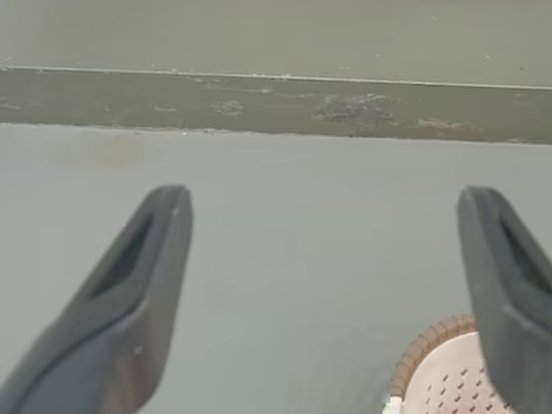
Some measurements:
> For this image, determine the depth of the low step at pixel [387, 26]. Roughly is fine.
Close to 30 in.
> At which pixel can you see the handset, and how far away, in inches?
I can't see the handset here.
